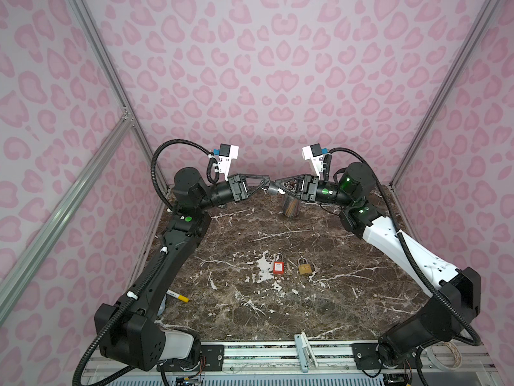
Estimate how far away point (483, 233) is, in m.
0.777
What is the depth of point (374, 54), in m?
0.823
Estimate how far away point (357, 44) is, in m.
0.800
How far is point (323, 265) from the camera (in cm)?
95.0
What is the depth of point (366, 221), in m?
0.551
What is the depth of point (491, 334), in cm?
74.2
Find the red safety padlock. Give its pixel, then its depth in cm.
(279, 267), 92.5 cm
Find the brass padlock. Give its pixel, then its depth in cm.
(305, 268), 92.9 cm
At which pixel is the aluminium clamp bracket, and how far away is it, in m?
(306, 358), 0.726 m
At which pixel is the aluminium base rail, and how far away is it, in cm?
(271, 363), 74.4 cm
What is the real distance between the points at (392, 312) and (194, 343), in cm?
66.0
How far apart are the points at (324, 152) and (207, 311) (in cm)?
66.2
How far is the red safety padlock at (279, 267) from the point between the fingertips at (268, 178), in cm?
43.5
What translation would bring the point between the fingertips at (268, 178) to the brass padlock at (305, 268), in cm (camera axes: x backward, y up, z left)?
-30.7, -31.2, -14.3
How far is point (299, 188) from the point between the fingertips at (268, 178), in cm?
8.7
